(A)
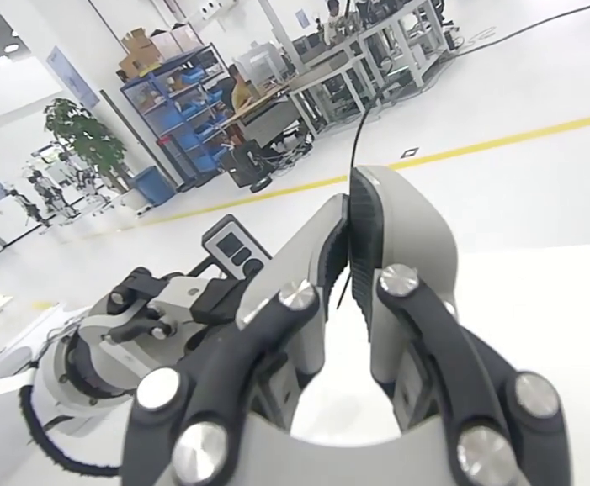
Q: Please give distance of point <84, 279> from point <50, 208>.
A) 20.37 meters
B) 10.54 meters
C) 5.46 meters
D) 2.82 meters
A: D) 2.82 meters
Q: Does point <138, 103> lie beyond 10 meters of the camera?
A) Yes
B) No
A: B) No
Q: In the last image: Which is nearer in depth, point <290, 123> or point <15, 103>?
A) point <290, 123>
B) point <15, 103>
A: A) point <290, 123>
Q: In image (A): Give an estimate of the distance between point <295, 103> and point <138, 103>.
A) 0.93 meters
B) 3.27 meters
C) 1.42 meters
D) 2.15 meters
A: D) 2.15 meters
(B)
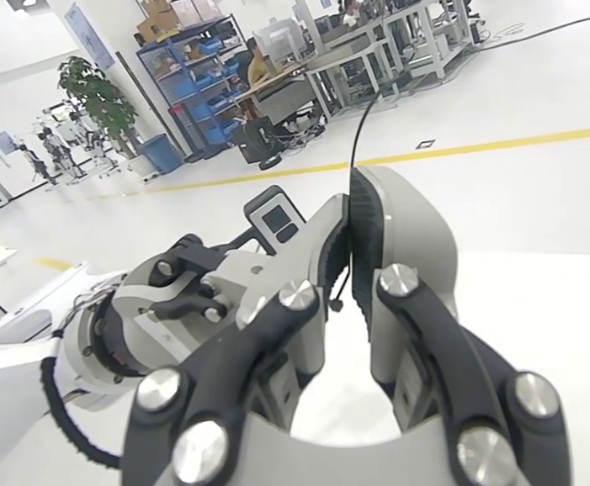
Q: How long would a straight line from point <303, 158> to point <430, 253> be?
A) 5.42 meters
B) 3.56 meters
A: B) 3.56 meters
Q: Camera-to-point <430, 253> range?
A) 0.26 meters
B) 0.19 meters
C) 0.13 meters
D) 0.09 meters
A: D) 0.09 meters
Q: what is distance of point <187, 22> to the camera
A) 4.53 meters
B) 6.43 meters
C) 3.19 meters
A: A) 4.53 meters
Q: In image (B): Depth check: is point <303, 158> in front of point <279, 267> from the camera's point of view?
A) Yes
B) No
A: B) No
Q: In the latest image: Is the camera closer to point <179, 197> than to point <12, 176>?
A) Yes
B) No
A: A) Yes
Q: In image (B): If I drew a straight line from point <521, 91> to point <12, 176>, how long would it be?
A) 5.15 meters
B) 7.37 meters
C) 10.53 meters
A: B) 7.37 meters
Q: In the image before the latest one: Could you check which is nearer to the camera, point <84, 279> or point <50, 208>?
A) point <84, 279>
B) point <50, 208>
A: A) point <84, 279>
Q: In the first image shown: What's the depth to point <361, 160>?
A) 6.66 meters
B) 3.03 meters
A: B) 3.03 meters
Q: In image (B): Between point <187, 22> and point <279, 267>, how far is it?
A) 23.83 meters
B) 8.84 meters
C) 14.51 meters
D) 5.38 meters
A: D) 5.38 meters
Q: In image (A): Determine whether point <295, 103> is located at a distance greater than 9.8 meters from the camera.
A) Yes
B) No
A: B) No
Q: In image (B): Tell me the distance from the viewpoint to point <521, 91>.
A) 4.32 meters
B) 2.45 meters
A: B) 2.45 meters
